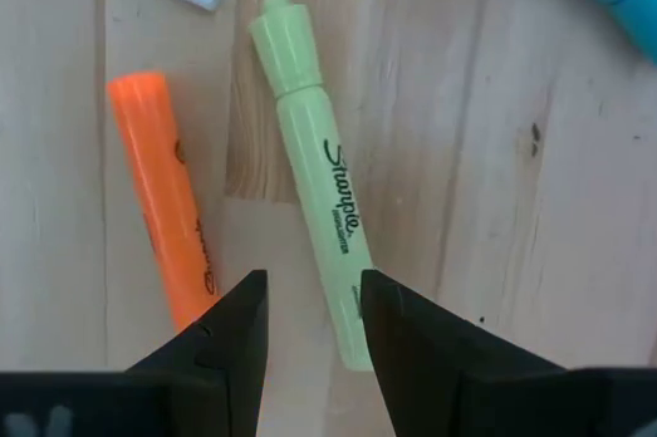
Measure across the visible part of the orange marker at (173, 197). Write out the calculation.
Physical size ≈ 1.7 cm
Opposite edges: (140, 206), (193, 192)
Size in the image = sqrt((193 - 140)^2 + (206 - 192)^2) = 55 px
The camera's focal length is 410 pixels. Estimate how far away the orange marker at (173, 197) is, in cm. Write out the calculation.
Distance = focal length * physical size / size in the image = 410 * 1.7 / 55 = 12.7 cm
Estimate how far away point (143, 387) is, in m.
0.036
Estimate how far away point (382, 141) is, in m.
0.137
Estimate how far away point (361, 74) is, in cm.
13.4
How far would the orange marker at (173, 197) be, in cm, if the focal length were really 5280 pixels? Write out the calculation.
Distance = focal length * physical size / size in the image = 5280 * 1.7 / 55 = 163.2 cm
